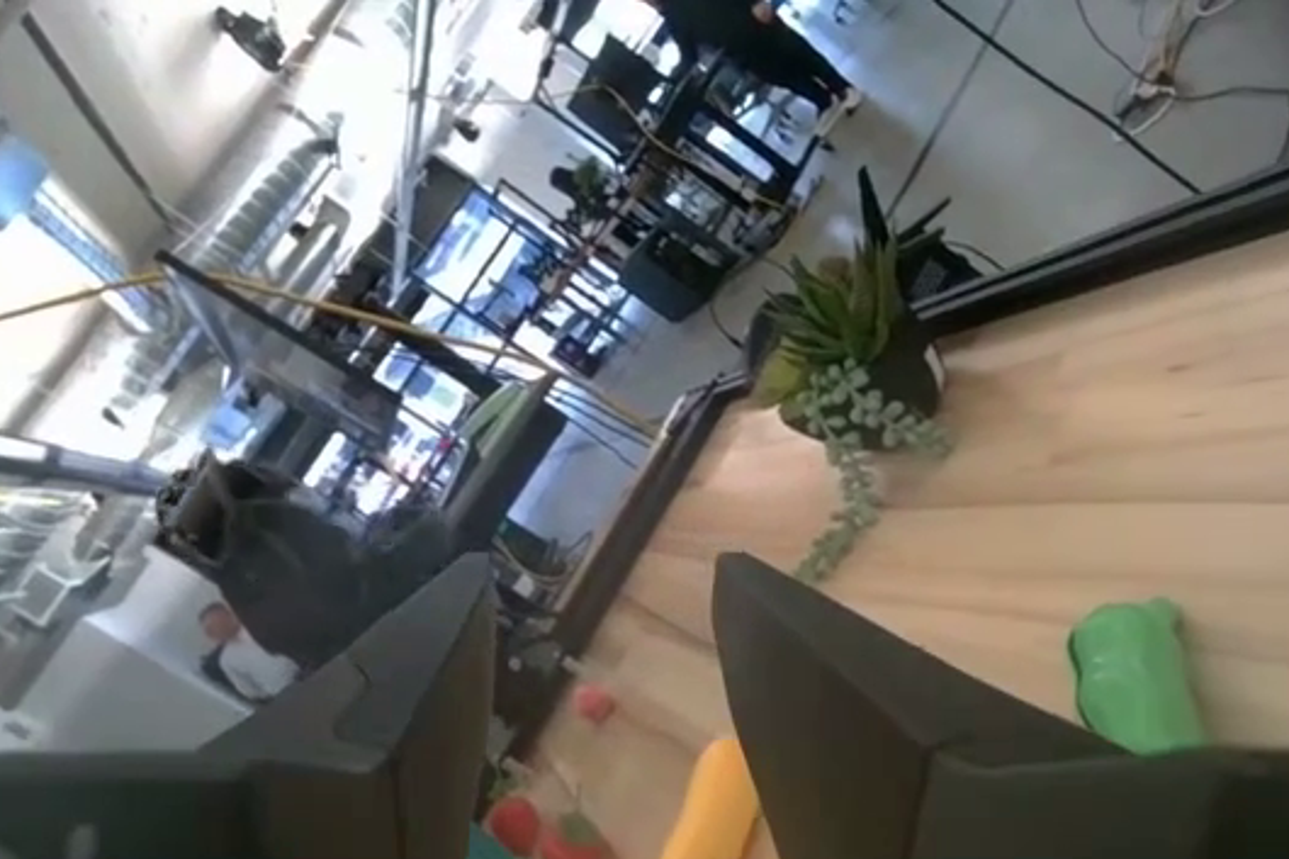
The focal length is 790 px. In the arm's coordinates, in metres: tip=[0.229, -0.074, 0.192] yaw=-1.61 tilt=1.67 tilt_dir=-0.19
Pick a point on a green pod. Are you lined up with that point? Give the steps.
Green pod: at (1139, 714)
Spot straight below the gripper: below the image
Gap right in the image ≈ 0.024 m
Gap up in the image ≈ 0.107 m
Image right, in the arm's axes = (cos(yaw), sin(yaw)) = (cos(-1.61), sin(-1.61)) = (-0.039, -0.999)
Image up, in the arm's axes = (-sin(yaw), cos(yaw)) = (0.999, -0.039)
Move = gap right × image right + gap up × image up = 0.024 × (-0.039, -0.999) + 0.107 × (0.999, -0.039) = (0.106, -0.028) m
Target = tip + move = (0.229, -0.074) + (0.106, -0.028) = (0.335, -0.102) m
Distance to move = √(0.106² + (-0.028)²) = 0.110 m
Lined up (within 0.02 m)? 0.110 ≥ 0.02, so no
